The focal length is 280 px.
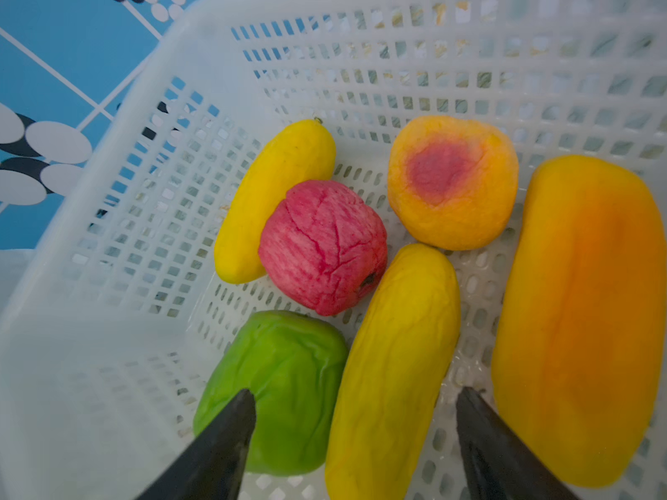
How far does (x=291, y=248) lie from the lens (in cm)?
14.5

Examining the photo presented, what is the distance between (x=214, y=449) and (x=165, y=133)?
220 millimetres

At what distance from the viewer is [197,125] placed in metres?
0.23

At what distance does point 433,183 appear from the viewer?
4.96 inches

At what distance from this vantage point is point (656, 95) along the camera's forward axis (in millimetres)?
98

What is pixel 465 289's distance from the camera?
16.2cm

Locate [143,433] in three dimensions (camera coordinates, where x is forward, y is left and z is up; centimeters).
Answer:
(16.1, 10.2, -9.3)

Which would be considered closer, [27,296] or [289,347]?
[289,347]

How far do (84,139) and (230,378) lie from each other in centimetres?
38.8

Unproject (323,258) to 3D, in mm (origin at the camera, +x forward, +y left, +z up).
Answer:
(138, 4, -4)

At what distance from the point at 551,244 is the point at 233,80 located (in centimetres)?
23.9

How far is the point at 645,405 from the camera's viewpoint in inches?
3.48

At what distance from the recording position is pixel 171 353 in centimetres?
23.3

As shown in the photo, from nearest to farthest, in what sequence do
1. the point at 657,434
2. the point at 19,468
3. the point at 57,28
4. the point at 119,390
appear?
1. the point at 657,434
2. the point at 19,468
3. the point at 119,390
4. the point at 57,28

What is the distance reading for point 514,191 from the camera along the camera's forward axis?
12.6 centimetres

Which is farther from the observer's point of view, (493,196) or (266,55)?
(266,55)

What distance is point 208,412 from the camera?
141 millimetres

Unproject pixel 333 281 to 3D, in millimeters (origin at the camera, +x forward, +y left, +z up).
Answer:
(139, -1, -15)

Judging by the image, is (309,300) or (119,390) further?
(119,390)

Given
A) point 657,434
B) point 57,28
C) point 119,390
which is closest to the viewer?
point 657,434

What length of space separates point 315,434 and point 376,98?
17.8cm

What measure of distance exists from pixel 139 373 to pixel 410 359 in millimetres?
188

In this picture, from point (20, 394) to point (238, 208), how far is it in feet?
0.49
